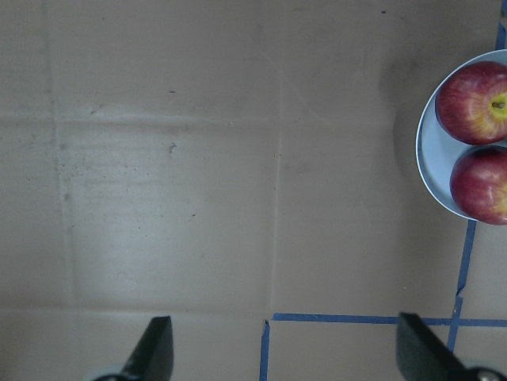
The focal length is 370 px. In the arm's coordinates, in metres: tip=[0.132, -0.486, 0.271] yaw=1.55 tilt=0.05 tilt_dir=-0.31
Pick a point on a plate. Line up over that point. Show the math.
Plate: at (437, 150)
Spot straight below the gripper: (268, 204)
Gap right in the picture: about 0.188 m
Gap up in the picture: about 0.059 m
Picture right, in the arm's axes = (cos(yaw), sin(yaw)) = (cos(1.55), sin(1.55)) = (0.021, 1.000)
Picture up, in the arm's axes = (-sin(yaw), cos(yaw)) = (-1.000, 0.021)
Move = gap right * picture right + gap up * picture up = 0.188 * (0.021, 1.000) + 0.059 * (-1.000, 0.021) = (-0.055, 0.189) m
Goal = tip + move = (0.132, -0.486) + (-0.055, 0.189) = (0.077, -0.297) m
Length of the move = sqrt((-0.055)^2 + 0.189^2) = 0.197 m
Lined up before moving (within 0.02 m)? 0.197 >= 0.02, so no
